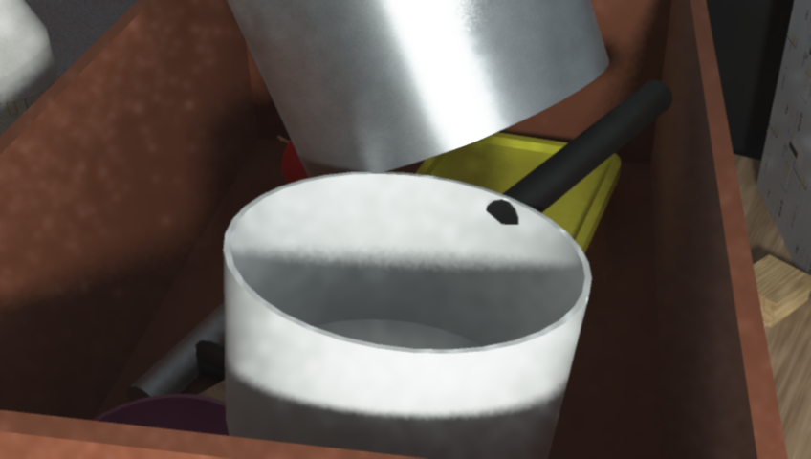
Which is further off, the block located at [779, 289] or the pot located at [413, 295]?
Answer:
The block
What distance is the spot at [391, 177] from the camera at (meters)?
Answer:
~0.538 m
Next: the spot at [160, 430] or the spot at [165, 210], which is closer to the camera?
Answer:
The spot at [160, 430]
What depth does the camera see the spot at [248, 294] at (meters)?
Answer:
~0.417 m
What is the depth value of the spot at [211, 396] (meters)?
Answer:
~0.659 m
